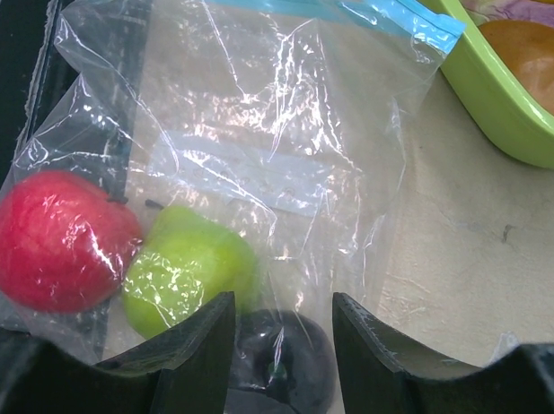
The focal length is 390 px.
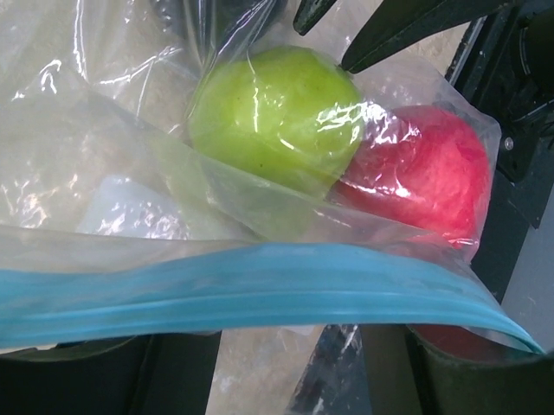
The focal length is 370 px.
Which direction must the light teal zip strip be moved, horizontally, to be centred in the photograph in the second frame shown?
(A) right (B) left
A
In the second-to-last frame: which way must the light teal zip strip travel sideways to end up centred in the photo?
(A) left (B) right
A
